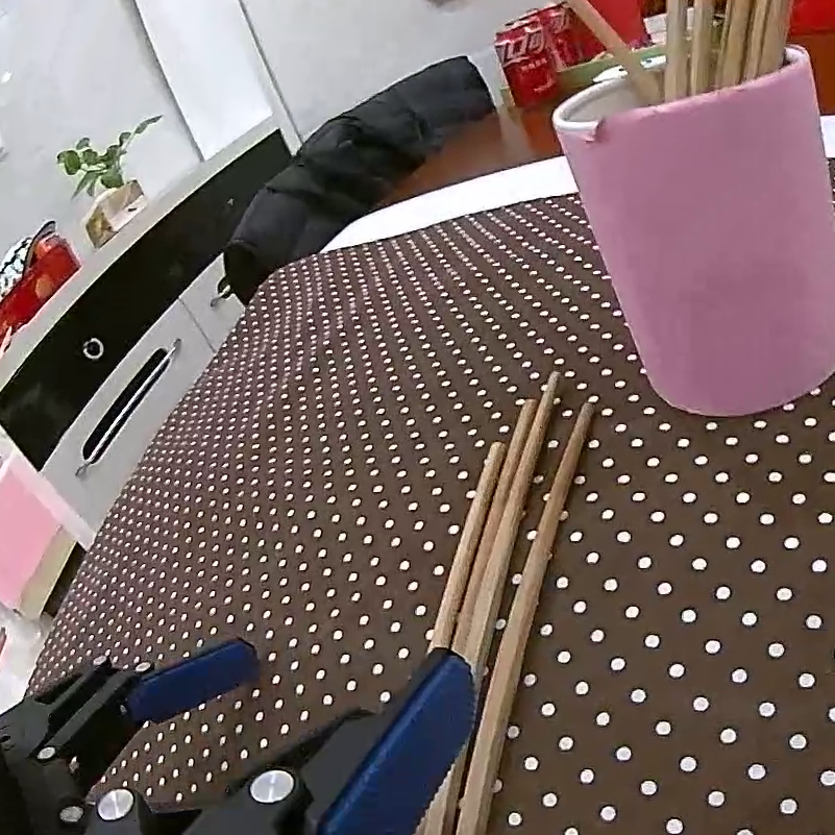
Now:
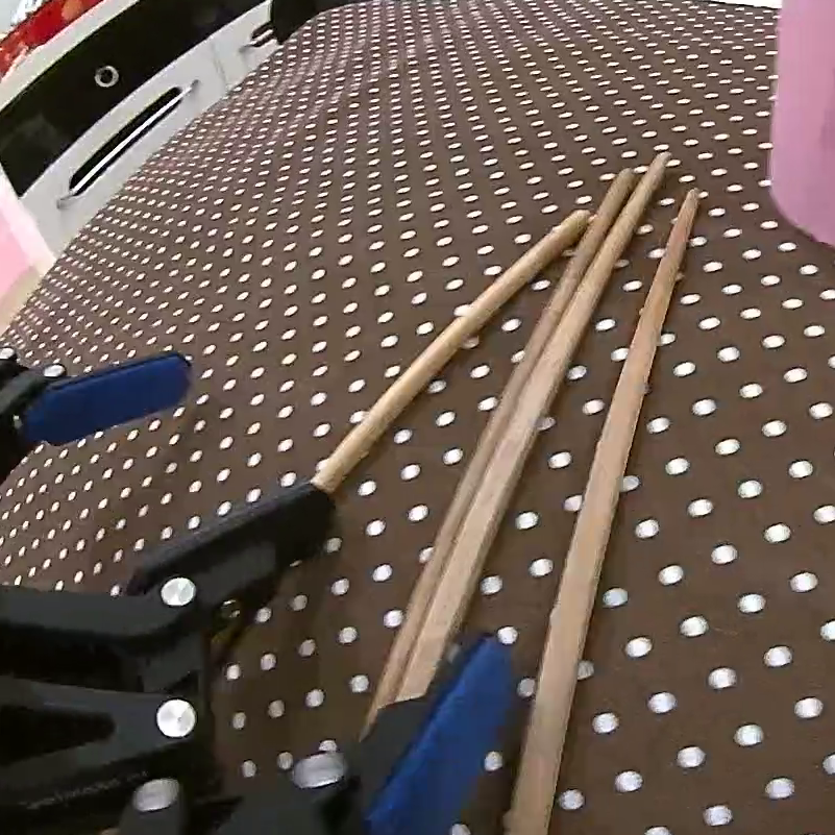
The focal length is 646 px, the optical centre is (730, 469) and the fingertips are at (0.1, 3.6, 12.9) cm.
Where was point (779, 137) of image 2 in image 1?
[633, 335]
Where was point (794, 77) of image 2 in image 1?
[623, 285]
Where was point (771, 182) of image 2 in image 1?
[646, 370]
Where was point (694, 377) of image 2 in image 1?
[601, 565]
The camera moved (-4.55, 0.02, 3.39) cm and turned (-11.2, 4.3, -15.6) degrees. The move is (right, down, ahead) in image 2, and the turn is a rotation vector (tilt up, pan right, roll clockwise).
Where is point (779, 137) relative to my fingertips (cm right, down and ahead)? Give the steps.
In image 1: (633, 335)
Lens distortion: large, but it has little effect on this depth
With the camera's turn undone = (633, 335) rotated by (11.2, -4.3, 15.6) degrees = (636, 164)
Disparity in x = 636 − 779 = -143 px
Pixels from centre = 636 − 730 = -94 px
Depth = (focal length × move right − pixels from centre × move ahead) / disparity = (646 × (-4.55) − (-94) × 3.39) / (-143) = (-2939.3 − (-318.66)) / (-143) = -2620.64 / (-143) = 18.3 cm
Right of the camera ≈ 1.5 cm
Down from the camera ≈ -10.4 cm
Offset = (right, down, depth) − fingertips = (1.5, -10.4, 18.3) − (0.1, 3.6, 12.9) = (1.4, -14.0, 5.4) cm
Between the fingers? no
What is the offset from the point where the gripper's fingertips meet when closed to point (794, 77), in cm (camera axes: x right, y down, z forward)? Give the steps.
In image 1: (623, 285)
Lens distortion: too large to triangulate
Depth ≈ 15.1 cm
Right of the camera ≈ 1.7 cm
Down from the camera ≈ -10.6 cm
Offset = (right, down, depth) − fingertips = (1.7, -10.6, 15.1) − (0.1, 3.6, 12.9) = (1.6, -14.2, 2.2) cm
Between the fingers? no
